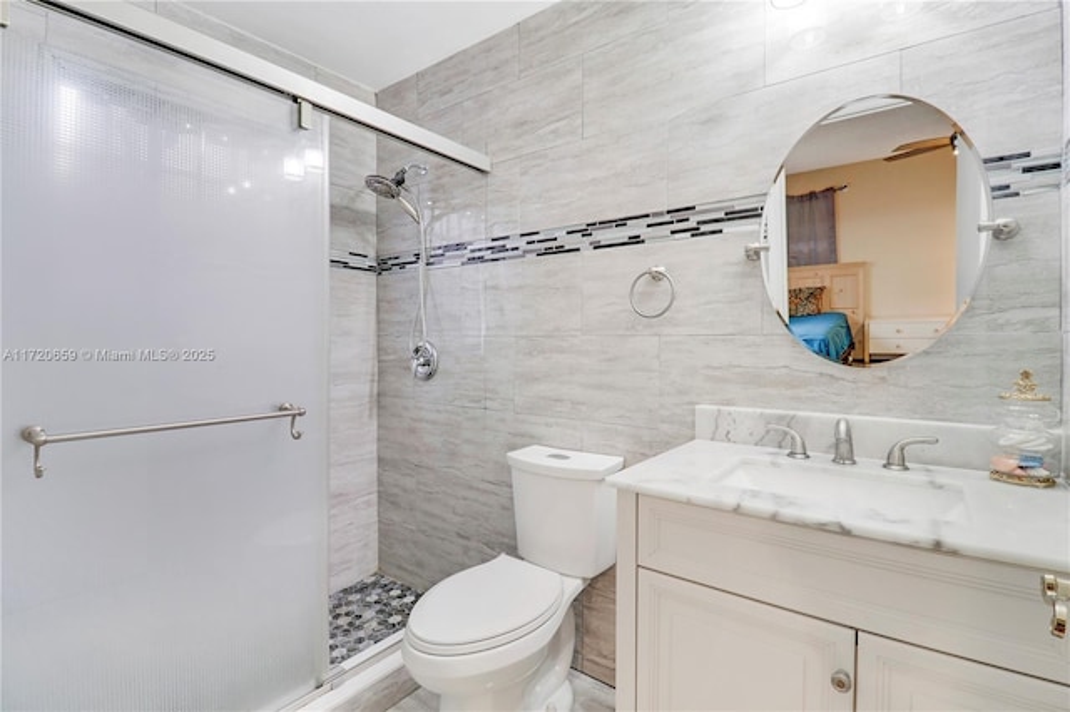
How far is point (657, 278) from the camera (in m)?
1.547
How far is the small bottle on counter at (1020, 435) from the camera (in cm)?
101.3
